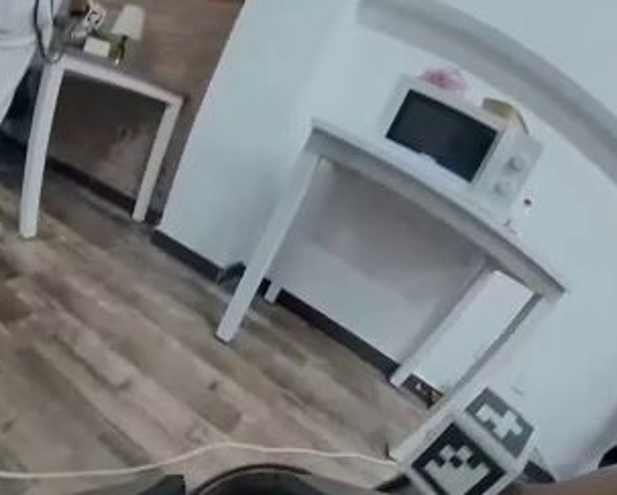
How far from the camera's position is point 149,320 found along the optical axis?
0.904 meters

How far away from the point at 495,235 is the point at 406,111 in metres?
0.421

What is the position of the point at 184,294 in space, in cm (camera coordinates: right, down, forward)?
(-50.2, 17.9, 117.6)

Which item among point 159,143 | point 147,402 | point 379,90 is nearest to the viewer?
point 147,402

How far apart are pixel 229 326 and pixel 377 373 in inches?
32.20

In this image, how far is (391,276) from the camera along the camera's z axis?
142.3cm

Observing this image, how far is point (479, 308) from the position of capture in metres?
1.356

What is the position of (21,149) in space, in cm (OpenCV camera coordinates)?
(-223.0, -97.5, 187.0)

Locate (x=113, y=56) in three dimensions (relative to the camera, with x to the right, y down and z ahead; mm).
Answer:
(-1025, -1185, 1493)

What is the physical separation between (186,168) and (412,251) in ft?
3.522

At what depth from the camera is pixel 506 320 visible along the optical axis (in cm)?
133.5

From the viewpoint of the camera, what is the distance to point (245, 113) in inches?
50.70

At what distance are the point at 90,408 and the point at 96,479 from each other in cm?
18.2

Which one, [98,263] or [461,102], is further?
[98,263]

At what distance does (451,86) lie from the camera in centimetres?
89.5

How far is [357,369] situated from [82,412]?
1158 mm

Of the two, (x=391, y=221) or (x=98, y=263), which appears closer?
(x=98, y=263)

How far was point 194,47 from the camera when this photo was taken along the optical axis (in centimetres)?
150.2

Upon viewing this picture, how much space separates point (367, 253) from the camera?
1435 mm

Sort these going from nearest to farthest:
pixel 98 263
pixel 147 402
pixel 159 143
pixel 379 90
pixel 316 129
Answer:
1. pixel 147 402
2. pixel 316 129
3. pixel 98 263
4. pixel 379 90
5. pixel 159 143

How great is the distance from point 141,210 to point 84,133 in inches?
29.90

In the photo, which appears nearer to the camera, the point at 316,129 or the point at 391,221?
the point at 316,129

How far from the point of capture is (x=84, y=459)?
1.289 feet
